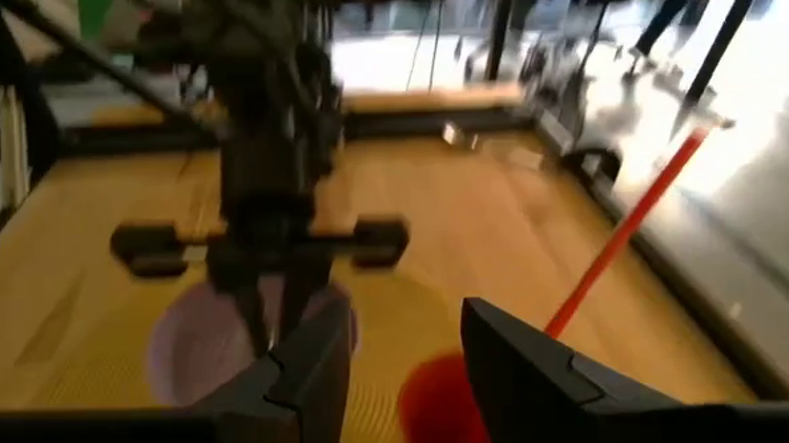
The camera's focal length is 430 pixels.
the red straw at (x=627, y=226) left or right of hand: right
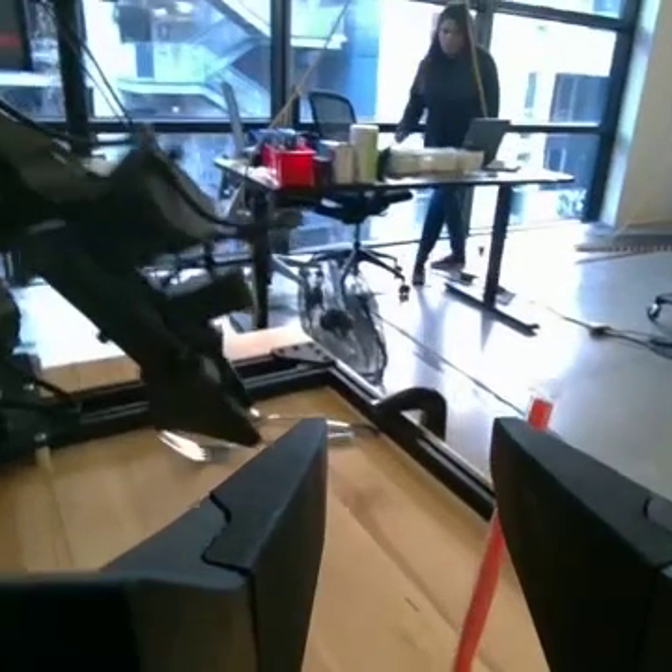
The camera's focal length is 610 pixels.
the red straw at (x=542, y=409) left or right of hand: right
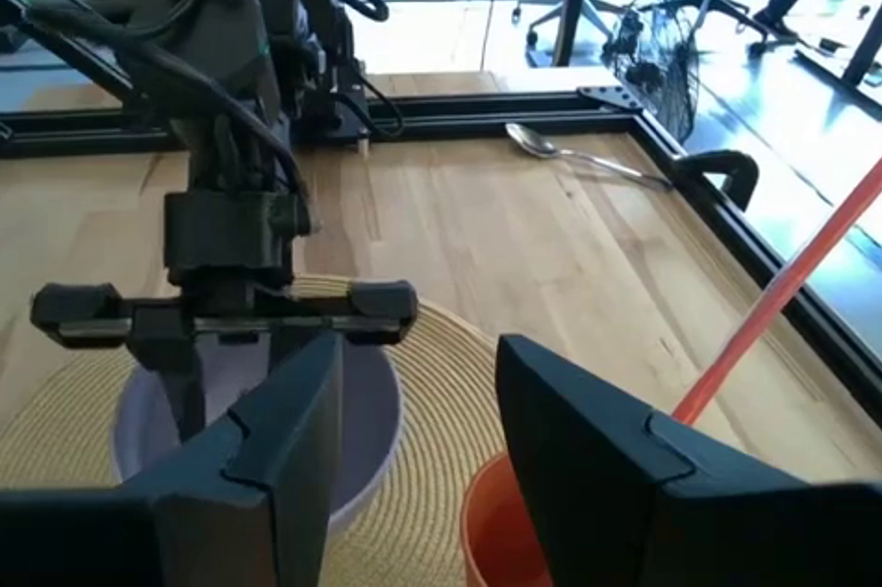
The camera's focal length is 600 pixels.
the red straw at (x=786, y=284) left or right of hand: right
